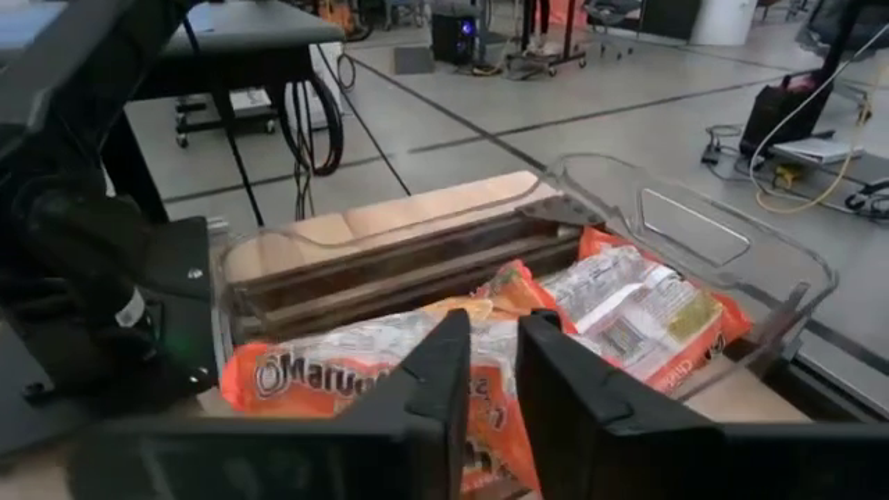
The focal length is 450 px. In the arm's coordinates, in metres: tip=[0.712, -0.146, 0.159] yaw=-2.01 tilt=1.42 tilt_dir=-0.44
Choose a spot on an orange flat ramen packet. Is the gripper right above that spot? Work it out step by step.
Orange flat ramen packet: pixel (360, 368)
Where the gripper would land: (488, 419)
Offset right in the picture ≈ -0.036 m
Offset up in the picture ≈ 0.009 m
Picture right, in the arm's axes = (cos(yaw), sin(yaw)) = (cos(-2.01), sin(-2.01)) = (-0.425, -0.905)
Picture up, in the arm's axes = (-sin(yaw), cos(yaw)) = (0.905, -0.425)
Move = offset right * picture right + offset up * picture up = -0.036 * (-0.425, -0.905) + 0.009 * (0.905, -0.425) = (0.023, 0.029) m
Target = tip + move = (0.712, -0.146) + (0.023, 0.029) = (0.735, -0.117) m
Length of the move = sqrt(0.023^2 + 0.029^2) = 0.037 m
Lined up (within 0.02 m)? 0.037 >= 0.02, so no
